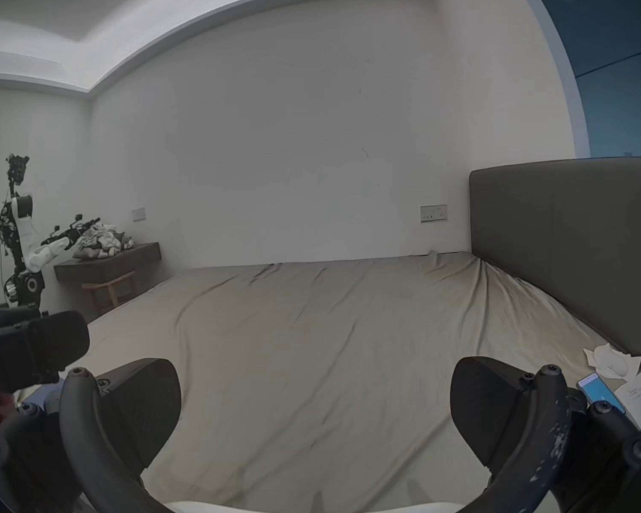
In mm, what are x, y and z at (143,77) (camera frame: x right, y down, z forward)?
(-1515, -1495, 1290)

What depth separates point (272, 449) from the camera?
1.156 ft

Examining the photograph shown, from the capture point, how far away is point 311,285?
1.15 metres

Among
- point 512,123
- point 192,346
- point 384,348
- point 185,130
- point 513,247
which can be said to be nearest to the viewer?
point 384,348

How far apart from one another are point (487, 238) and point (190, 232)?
6.283 ft

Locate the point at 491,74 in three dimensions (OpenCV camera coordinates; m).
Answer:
(1.163, -1.190, 1.025)

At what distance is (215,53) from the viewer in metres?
1.21

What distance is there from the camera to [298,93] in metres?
1.25

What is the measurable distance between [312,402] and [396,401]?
18.0 centimetres

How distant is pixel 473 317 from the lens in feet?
2.21

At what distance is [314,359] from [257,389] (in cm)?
17.5

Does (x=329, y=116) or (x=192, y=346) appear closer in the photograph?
(x=192, y=346)

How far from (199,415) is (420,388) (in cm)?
49.7

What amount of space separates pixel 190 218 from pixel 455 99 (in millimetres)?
1959

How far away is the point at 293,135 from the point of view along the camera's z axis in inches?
52.47

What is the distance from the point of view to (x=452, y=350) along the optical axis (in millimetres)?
559

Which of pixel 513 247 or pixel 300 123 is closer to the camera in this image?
pixel 513 247

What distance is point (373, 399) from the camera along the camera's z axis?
1.504 ft

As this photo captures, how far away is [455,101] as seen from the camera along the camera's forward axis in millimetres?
1140

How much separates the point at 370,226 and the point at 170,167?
1.49 meters

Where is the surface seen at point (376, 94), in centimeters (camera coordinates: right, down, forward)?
(33.9, -96.0, 120.4)

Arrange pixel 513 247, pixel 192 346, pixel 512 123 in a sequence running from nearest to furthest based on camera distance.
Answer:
pixel 192 346
pixel 513 247
pixel 512 123
